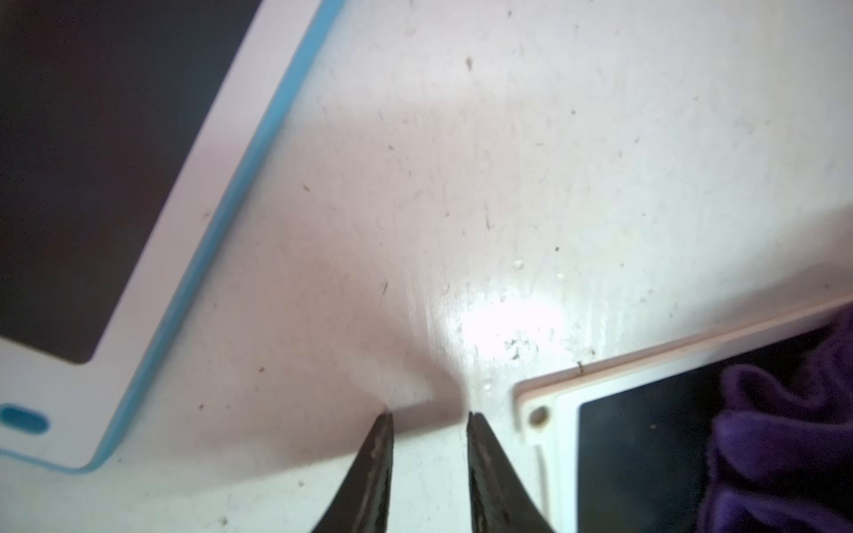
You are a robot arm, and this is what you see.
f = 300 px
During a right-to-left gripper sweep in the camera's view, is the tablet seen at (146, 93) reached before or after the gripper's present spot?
After

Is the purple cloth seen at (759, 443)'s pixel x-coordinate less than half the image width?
No

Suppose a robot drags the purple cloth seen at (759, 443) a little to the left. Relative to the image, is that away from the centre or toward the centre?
Toward the centre

